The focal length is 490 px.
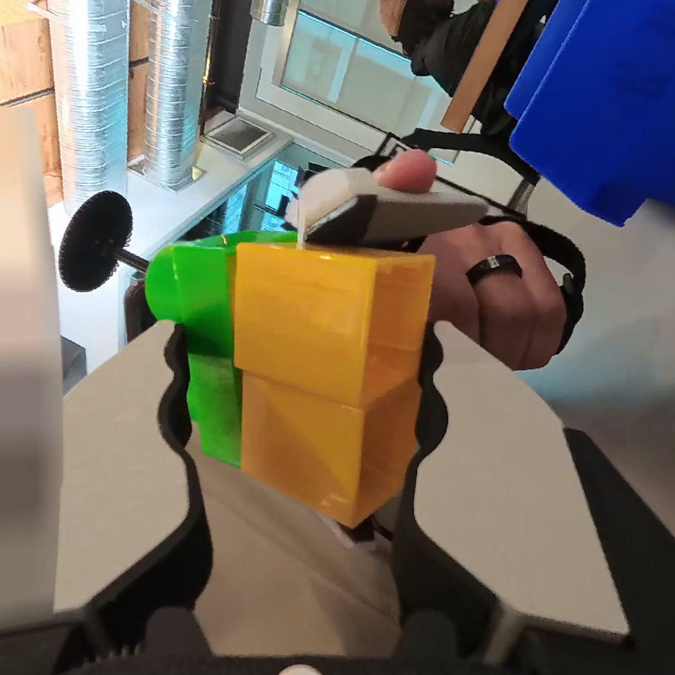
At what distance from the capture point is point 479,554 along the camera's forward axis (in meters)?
0.067

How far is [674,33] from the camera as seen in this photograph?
9.17 inches

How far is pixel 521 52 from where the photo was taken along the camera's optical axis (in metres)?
0.674

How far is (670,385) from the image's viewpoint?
21.7 cm

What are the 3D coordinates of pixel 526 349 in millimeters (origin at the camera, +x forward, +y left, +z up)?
(211, -78, -6)

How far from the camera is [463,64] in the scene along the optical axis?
1.781 metres

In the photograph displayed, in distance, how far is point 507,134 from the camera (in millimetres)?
1535

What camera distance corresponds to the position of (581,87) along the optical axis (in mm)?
247

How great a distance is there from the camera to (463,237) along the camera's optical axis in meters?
0.217

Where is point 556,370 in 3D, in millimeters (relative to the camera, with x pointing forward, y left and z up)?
(333, -142, -24)

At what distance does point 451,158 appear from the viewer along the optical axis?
5.101 m
